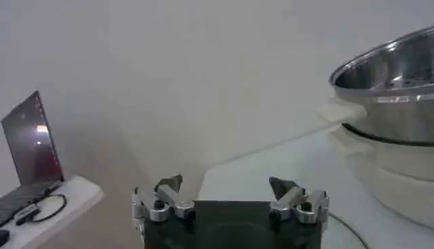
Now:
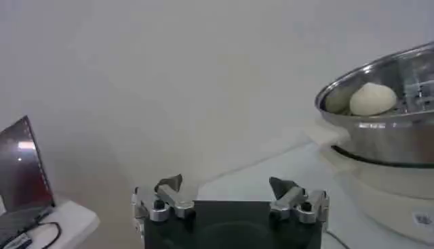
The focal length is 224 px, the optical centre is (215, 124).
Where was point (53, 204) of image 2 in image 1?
[62, 179]
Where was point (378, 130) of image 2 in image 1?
[399, 104]
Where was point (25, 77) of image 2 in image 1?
[38, 55]
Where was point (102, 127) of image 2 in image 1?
[111, 107]
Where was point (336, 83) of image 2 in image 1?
[355, 61]
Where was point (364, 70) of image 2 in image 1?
[388, 47]
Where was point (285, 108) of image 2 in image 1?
[298, 92]
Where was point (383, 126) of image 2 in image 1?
[405, 99]
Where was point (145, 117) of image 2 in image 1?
[154, 98]
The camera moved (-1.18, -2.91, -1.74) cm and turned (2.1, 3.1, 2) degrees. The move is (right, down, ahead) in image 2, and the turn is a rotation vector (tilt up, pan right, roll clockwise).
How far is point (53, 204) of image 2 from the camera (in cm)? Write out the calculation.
Same point in image 1: (62, 179)
Lens distortion: small
Without the rotation = (62, 179) rotated by (-2.1, -3.1, -2) degrees = (44, 196)
Disparity in x = 44 - 53 = -9 px, too small to triangulate
Depth ≈ 61.0 cm
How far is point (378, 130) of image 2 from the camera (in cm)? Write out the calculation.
Same point in image 1: (399, 104)
Lens distortion: small
Without the rotation = (399, 104) rotated by (-2.1, -3.1, -2) degrees = (378, 107)
Disparity in y = 107 - 130 = -23 px
Pixels from centre = 107 - 124 = -17 px
Depth = (focal length × move down - pixels from centre × move ahead) / disparity = (224 × (-2.91) - (-17) × (-1.74)) / (-23) = (-651.84 - 29.58) / (-23) = -681.42 / (-23) = 29.6 cm
